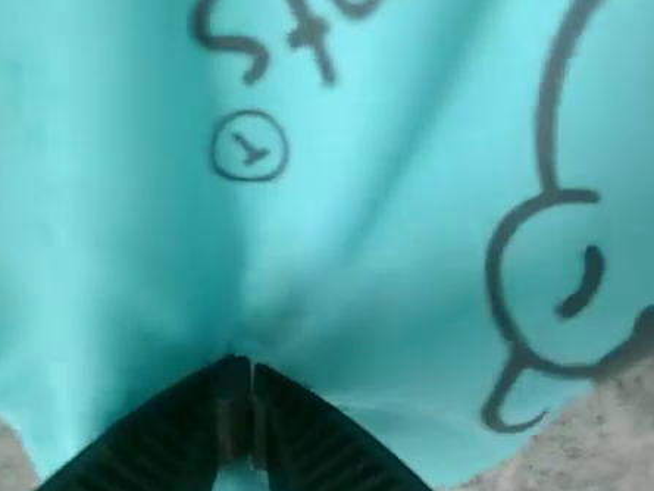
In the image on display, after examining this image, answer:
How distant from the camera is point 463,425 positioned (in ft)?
0.45

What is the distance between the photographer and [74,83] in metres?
0.10

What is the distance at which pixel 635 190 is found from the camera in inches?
4.43

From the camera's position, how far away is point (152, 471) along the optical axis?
9.5 centimetres

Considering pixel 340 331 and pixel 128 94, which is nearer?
pixel 128 94

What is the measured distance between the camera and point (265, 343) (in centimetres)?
12.7

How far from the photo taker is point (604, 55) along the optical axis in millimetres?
103

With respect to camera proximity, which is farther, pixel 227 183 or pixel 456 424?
pixel 456 424

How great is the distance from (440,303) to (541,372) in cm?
2.6

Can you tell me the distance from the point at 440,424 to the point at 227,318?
4.9cm

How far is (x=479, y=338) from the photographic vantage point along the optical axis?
0.13m

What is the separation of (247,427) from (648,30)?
0.09 m

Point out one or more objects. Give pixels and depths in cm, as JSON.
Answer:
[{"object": "curved line drawing", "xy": [590, 280], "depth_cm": 12.0}]

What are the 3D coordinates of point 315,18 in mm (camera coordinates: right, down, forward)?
(-2, -34, 100)

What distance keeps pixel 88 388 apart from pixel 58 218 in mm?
37

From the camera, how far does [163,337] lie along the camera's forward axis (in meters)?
0.13

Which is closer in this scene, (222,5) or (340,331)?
(222,5)

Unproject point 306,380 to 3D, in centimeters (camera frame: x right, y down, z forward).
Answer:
(-0.4, 2.7, 13.0)
